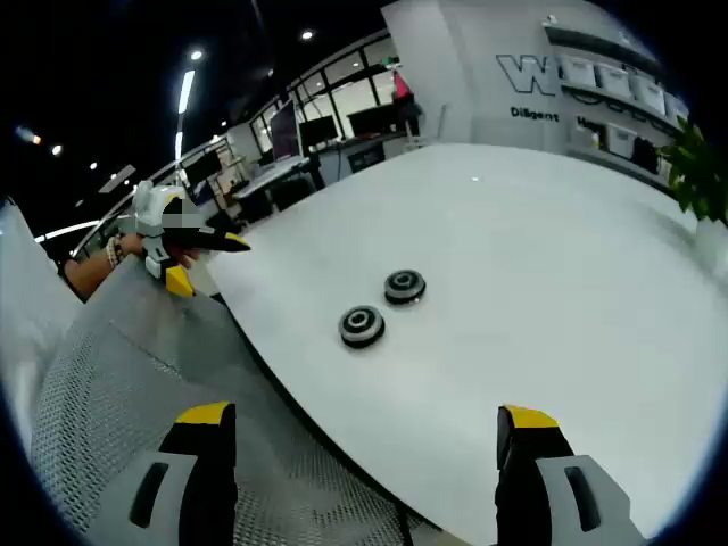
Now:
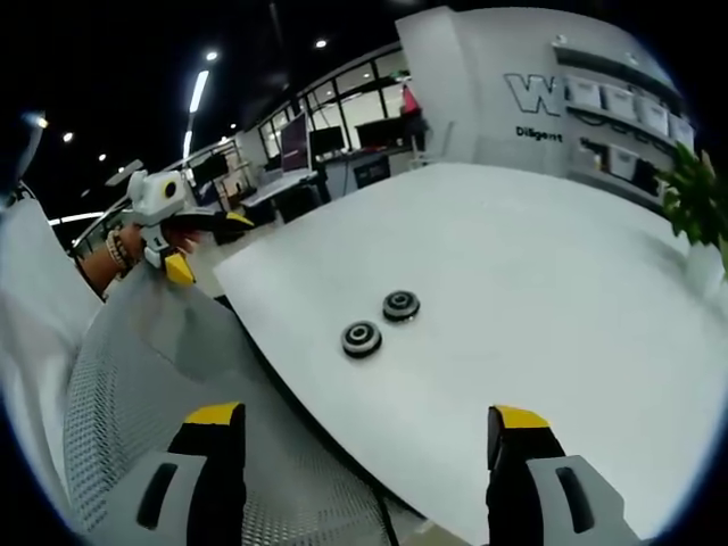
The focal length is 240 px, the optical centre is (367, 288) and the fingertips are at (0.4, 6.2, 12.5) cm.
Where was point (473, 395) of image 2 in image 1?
[484, 387]
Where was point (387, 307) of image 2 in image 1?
[389, 289]
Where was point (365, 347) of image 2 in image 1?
[366, 335]
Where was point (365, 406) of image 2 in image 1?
[366, 401]
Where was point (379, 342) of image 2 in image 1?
[381, 328]
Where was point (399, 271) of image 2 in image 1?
[400, 251]
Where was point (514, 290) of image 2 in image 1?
[522, 273]
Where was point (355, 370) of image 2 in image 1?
[355, 361]
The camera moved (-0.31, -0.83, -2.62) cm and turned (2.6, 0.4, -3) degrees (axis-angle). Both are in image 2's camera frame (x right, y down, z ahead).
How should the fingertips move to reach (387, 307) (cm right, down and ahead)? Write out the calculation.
In image 1: (389, 289)
Lens distortion: small
Without the rotation = (389, 289) rotated by (-2.6, -0.4, 3) degrees = (387, 301)
Disparity in y = 301 − 307 = -6 px, too small to triangulate
Estimated depth ≈ 28.0 cm
Right of the camera = (x − centre x) × depth ÷ focal length = (387 − 367) × 28.0 ÷ 240 = 2.3 cm
Down from the camera = (y − centre y) × depth ÷ focal length = (307 − 288) × 28.0 ÷ 240 = 2.2 cm
Offset = (right, down, depth) − fingertips = (2.3, 2.2, 28.0) − (0.4, 6.2, 12.5) = (1.9, -4.0, 15.5) cm
Between the fingers? no
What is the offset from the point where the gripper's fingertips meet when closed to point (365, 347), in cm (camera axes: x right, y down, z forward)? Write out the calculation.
In image 1: (366, 335)
Lens distortion: small
Without the rotation = (366, 335) rotated by (-2.6, -0.4, 3) degrees = (362, 346)
Disparity in x = 362 − 365 = -3 px, too small to triangulate
Estimated depth ≈ 23.9 cm
Right of the camera ≈ -0.1 cm
Down from the camera ≈ 6.0 cm
Offset = (right, down, depth) − fingertips = (-0.1, 6.0, 23.9) − (0.4, 6.2, 12.5) = (-0.5, -0.2, 11.4) cm
Between the fingers? no
